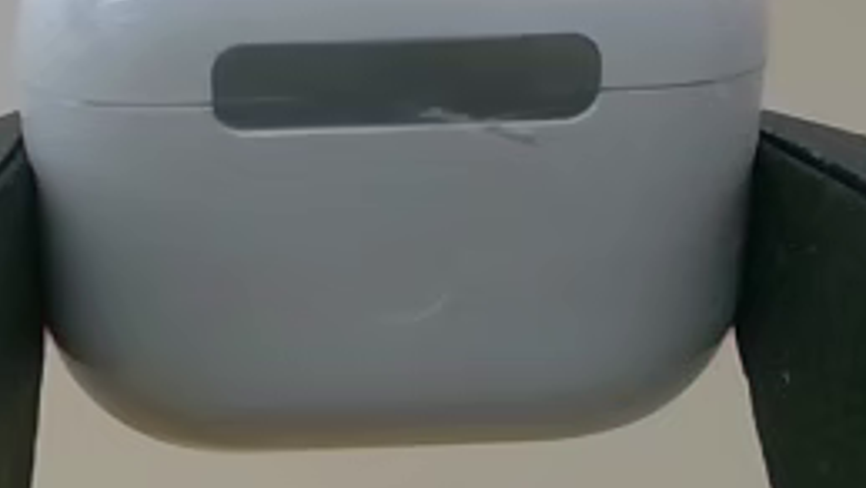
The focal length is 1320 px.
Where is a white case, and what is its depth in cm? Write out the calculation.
Location: (389, 135)
Edges: (30, 157), (755, 133)
Apparent span = √((755 - 30)² + (157 - 133)²) = 725 px
Actual span ≈ 4.8 cm
Depth = focal length · actual span / apparent span = 1320 · 4.8 / 725 = 8.7 cm
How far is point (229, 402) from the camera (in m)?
0.09
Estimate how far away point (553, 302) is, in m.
0.09
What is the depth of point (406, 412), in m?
0.09
